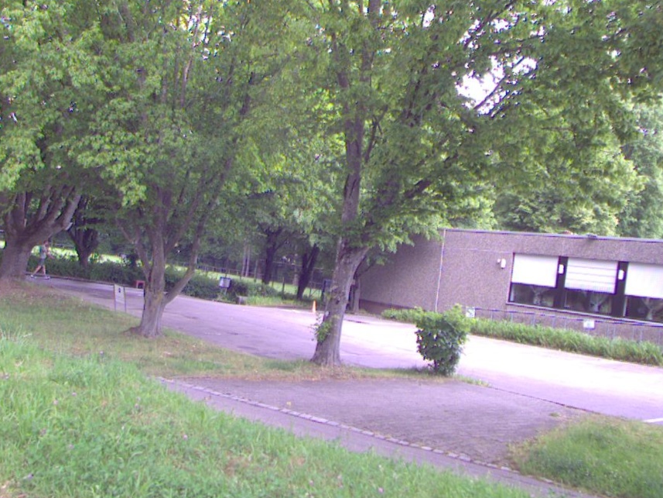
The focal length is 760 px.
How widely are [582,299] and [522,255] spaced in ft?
19.0

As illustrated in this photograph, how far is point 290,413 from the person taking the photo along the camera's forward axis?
1080 cm

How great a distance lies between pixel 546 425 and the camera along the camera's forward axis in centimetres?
1249

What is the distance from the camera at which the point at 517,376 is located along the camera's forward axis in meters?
19.6

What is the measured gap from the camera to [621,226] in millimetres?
64673

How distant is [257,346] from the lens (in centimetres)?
1905

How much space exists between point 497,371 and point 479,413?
783 centimetres

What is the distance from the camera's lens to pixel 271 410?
1072 centimetres

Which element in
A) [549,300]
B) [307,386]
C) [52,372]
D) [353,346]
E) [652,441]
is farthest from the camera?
[549,300]

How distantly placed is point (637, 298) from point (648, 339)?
716 cm

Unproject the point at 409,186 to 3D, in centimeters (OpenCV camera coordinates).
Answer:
(139, -108, 1391)

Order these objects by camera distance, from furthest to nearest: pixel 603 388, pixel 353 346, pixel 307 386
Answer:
pixel 353 346 > pixel 603 388 > pixel 307 386

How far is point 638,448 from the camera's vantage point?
11.4 meters

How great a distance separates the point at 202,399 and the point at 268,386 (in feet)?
6.51

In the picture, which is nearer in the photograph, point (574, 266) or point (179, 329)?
point (179, 329)

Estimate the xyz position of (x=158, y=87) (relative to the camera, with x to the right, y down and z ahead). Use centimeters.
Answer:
(-294, -263, 1282)

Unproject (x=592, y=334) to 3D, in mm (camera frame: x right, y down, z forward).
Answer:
(10301, 3275, 30954)

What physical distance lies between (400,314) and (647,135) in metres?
24.8

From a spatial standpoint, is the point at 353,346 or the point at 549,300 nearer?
the point at 353,346

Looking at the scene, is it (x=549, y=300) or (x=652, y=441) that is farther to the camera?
(x=549, y=300)

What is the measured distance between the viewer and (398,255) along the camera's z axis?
39.2 metres

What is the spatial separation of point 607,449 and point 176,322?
13.8m

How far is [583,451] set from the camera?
10.6 meters
